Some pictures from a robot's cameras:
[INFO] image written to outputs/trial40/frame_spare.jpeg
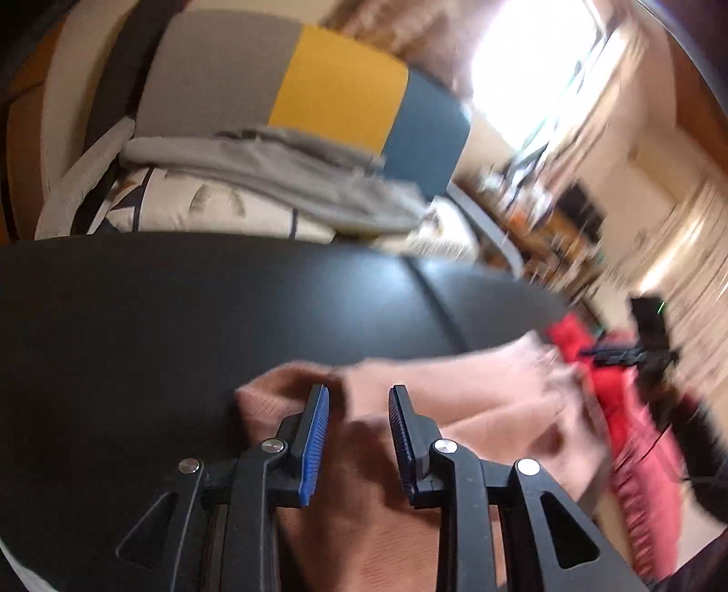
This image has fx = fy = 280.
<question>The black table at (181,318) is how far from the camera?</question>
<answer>Around 21.5 centimeters.</answer>
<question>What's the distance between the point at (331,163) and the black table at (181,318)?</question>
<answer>Around 63.0 centimeters.</answer>
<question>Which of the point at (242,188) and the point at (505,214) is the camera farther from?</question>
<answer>The point at (505,214).</answer>
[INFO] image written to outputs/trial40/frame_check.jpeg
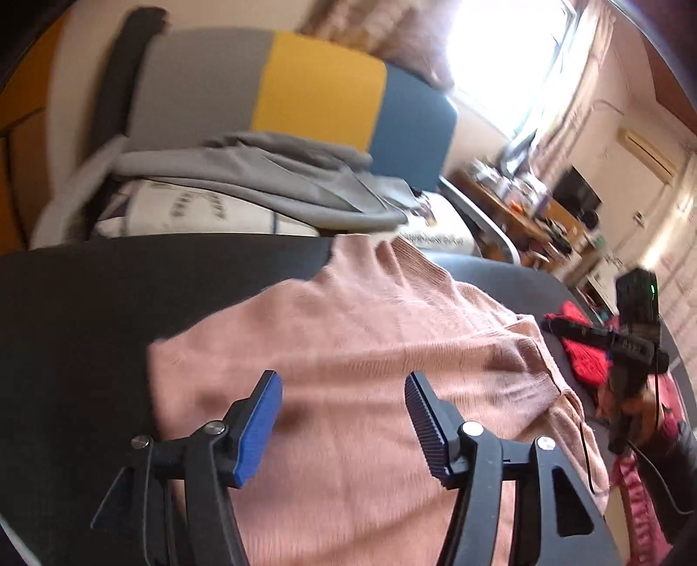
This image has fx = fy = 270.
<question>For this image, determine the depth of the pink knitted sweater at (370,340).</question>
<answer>Around 24.8 centimeters.</answer>
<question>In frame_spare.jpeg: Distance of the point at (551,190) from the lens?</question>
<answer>Around 144.3 centimeters.</answer>
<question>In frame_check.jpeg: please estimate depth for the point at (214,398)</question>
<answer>Around 15.5 centimeters.</answer>
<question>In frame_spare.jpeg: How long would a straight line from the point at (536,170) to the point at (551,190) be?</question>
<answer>Around 20.6 centimeters.</answer>
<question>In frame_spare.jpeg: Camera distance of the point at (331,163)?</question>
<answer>Around 67.9 centimeters.</answer>
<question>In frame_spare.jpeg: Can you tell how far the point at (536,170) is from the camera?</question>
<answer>Around 136.7 centimeters.</answer>
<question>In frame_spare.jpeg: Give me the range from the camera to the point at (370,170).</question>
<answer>Around 80.9 centimeters.</answer>
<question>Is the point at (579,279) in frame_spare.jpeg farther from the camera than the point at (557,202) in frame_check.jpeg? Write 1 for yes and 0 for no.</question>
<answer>1</answer>
